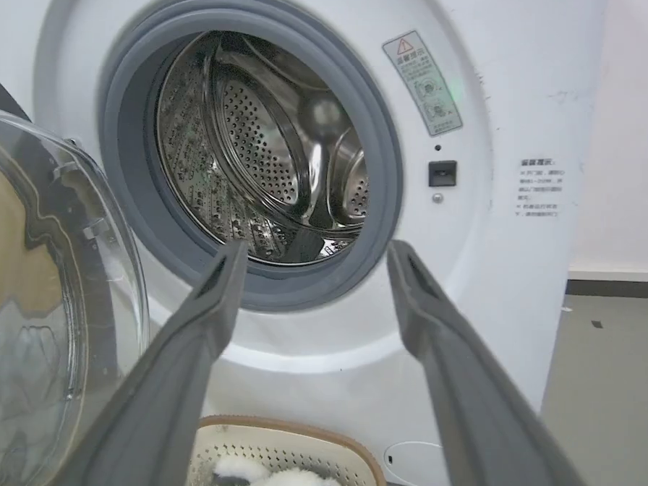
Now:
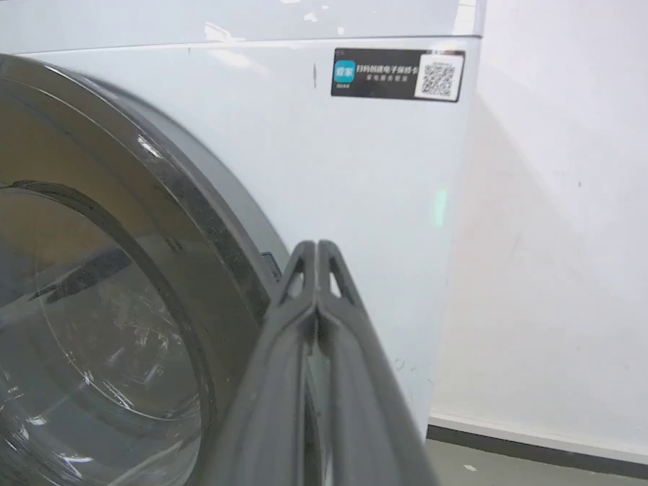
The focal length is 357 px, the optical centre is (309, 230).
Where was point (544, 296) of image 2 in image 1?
[640, 123]
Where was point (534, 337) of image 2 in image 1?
[631, 169]
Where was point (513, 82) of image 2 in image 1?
out of view
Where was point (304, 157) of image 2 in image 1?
out of view
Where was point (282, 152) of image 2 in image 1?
out of view
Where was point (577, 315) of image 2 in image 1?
out of view
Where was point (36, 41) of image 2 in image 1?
out of view
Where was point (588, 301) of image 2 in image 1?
out of view
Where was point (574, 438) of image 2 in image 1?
out of view
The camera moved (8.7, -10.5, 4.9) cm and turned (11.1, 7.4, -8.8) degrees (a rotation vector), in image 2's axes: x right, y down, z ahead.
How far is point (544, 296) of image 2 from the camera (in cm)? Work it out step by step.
Match in image 1: (640, 123)
Lens distortion: too large to triangulate
Depth by eye ~ 68.2 cm
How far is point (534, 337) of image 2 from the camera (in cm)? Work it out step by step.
Match in image 1: (631, 169)
Lens distortion: too large to triangulate
Depth by eye ~ 70.2 cm
